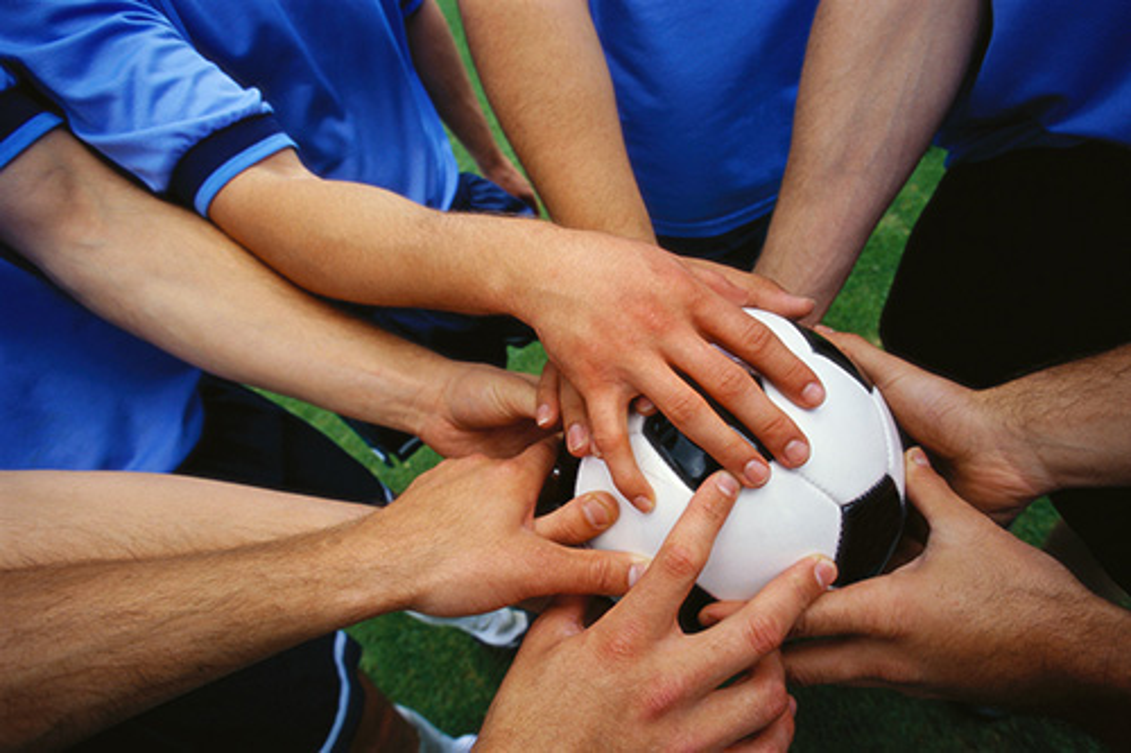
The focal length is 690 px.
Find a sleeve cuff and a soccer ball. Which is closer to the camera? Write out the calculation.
Sleeve cuff: pixel (225, 159), depth ≈ 54.1 cm
Soccer ball: pixel (792, 496), depth ≈ 45.9 cm
Comparison: 45.9 < 54.1
Answer: soccer ball
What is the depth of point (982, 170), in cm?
62.2
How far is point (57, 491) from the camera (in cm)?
49.0
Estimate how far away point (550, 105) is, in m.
0.62
